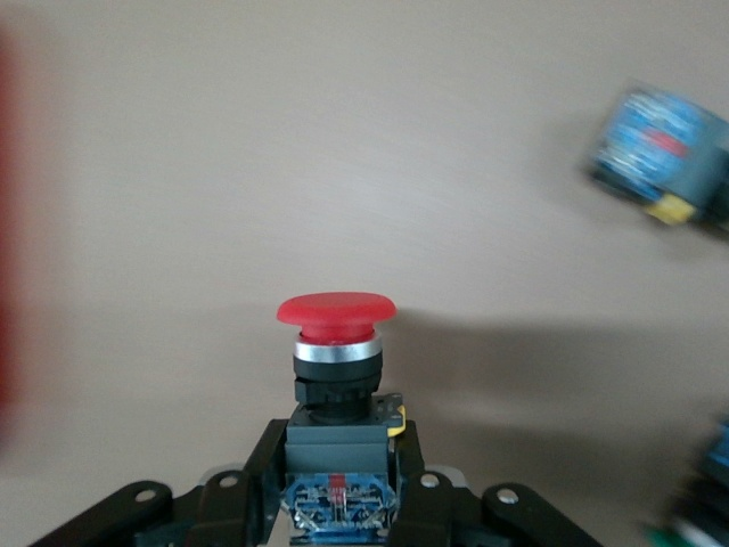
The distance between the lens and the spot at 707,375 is 19.0 cm.
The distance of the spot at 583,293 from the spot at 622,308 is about 1.8 cm.
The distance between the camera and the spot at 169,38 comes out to 22.5 cm.
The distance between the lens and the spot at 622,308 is 19.5 cm.
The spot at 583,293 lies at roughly 19.7 cm from the camera.
